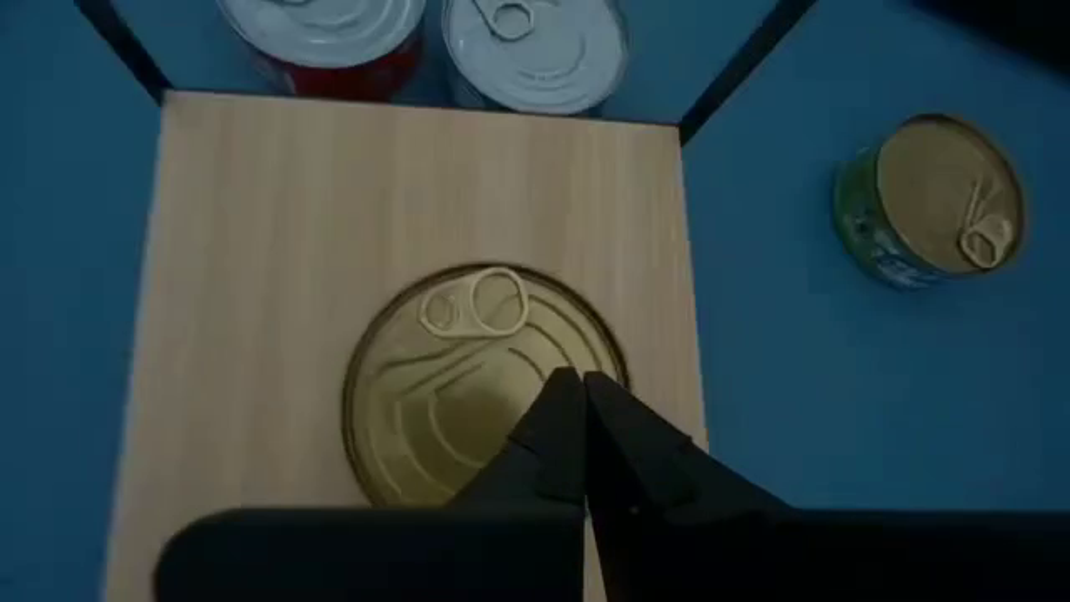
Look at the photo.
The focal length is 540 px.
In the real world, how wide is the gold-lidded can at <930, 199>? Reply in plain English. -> I'd put it at 9.6 cm.
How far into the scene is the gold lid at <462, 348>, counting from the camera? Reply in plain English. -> It's roughly 17.0 cm from the lens.
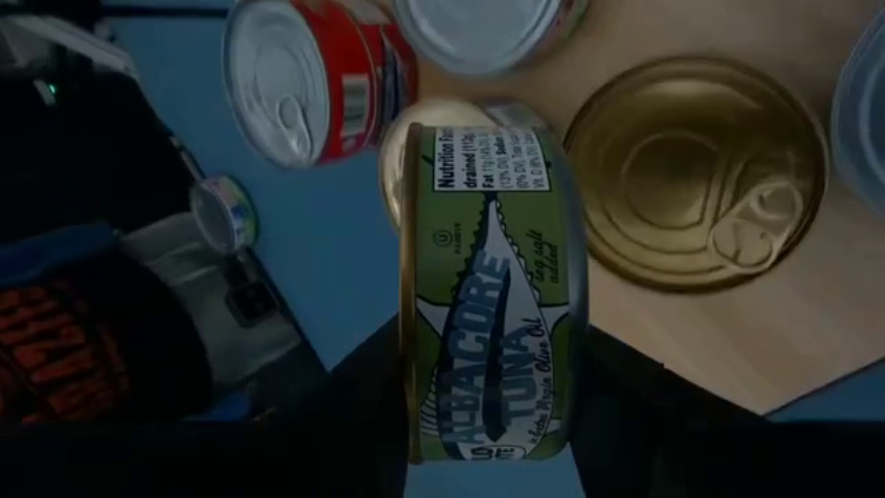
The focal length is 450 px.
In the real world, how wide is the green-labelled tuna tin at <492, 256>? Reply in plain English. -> I'd put it at 3.3 cm.
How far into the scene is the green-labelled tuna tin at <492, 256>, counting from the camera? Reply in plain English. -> It's roughly 7.9 cm from the lens.
